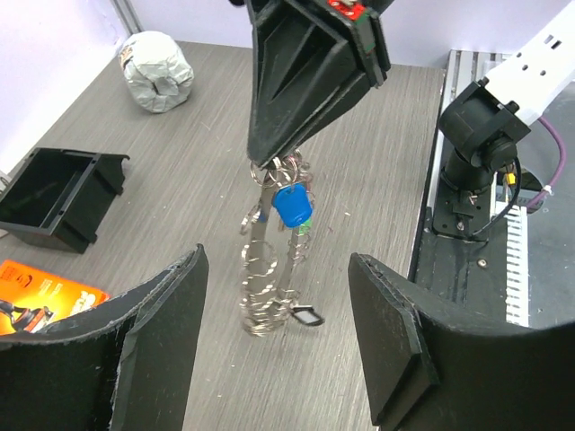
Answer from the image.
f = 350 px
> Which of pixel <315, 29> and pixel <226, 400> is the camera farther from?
pixel <226, 400>
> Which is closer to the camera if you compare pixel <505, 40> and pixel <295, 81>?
pixel <295, 81>
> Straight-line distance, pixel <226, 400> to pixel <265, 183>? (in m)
0.297
